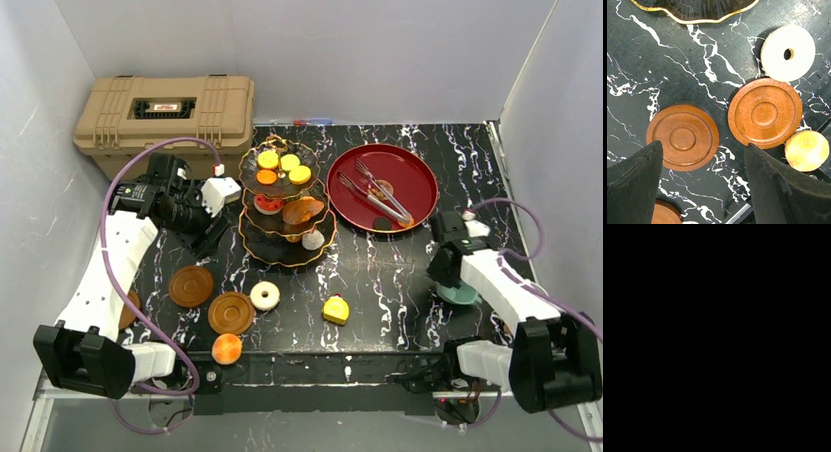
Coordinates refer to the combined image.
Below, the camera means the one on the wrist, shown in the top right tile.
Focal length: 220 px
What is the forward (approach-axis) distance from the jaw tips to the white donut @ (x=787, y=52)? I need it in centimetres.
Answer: 16.7
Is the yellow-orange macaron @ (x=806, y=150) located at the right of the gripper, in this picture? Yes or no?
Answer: yes
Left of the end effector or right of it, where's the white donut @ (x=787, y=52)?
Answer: right
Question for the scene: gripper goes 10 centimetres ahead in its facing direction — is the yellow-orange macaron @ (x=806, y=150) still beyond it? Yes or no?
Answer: no
